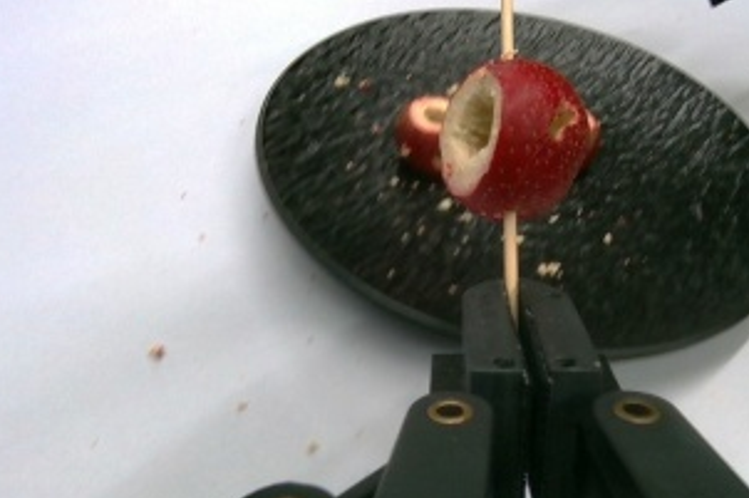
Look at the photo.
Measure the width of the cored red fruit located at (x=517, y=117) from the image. 26 mm
